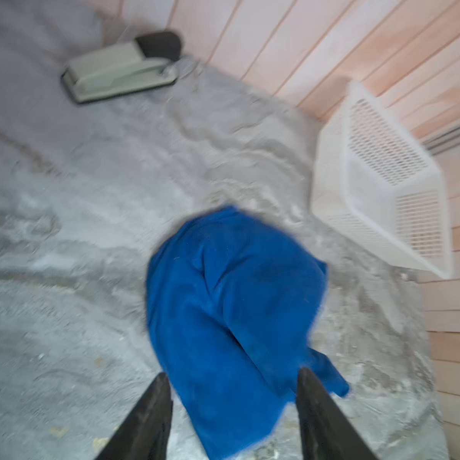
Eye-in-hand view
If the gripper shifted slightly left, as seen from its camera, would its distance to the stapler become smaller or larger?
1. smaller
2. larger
1. smaller
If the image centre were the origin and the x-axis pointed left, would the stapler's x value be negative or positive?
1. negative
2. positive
2. positive
